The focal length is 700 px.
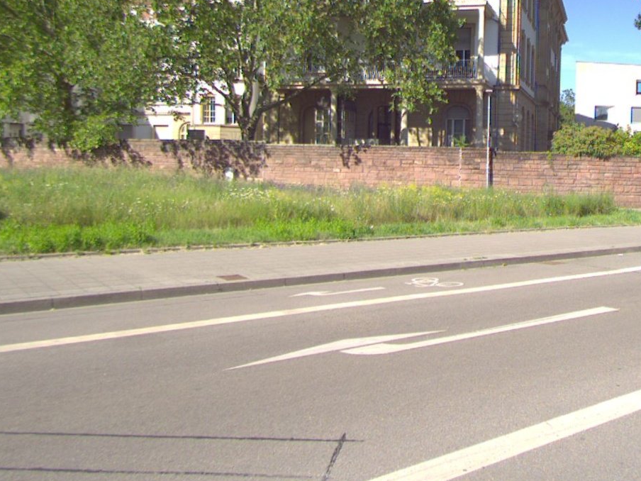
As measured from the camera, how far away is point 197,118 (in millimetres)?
70807

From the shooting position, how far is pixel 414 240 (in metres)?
14.3

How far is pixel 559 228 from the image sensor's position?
1722 centimetres

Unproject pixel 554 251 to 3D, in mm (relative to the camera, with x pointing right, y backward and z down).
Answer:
(4593, -13370, 222)

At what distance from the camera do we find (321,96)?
42.6 metres

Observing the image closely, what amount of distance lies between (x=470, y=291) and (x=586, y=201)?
43.0ft

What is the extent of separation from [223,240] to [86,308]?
4624 millimetres

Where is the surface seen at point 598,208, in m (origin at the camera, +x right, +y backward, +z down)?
(8.77, -21.24, -0.94)

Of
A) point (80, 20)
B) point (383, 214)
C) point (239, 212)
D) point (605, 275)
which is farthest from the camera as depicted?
point (80, 20)

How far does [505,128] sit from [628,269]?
30.5 metres

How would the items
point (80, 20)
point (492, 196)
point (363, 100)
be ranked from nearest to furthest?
1. point (492, 196)
2. point (80, 20)
3. point (363, 100)

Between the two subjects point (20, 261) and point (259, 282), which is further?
point (20, 261)

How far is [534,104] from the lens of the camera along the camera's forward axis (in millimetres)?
48803

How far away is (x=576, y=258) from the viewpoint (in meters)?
13.1

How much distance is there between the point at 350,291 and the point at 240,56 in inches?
1057

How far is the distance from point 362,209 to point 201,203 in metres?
3.69

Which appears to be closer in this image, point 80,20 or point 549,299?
point 549,299

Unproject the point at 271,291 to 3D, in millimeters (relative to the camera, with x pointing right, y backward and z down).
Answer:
(-610, -9594, 640)

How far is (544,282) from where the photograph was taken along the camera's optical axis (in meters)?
10.1

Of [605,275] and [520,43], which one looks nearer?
[605,275]

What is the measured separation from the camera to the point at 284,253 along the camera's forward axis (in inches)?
478

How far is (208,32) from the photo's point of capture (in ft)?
108

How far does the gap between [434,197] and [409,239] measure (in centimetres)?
482
